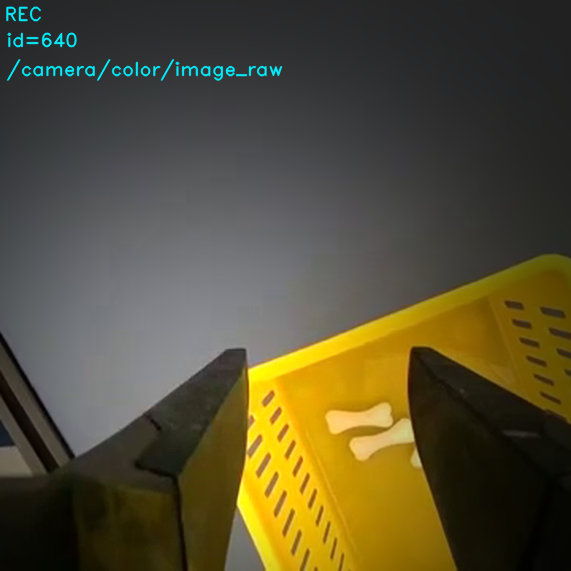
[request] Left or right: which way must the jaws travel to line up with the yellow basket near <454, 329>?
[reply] right
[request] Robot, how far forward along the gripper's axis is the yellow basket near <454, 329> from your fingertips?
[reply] 0.081 m
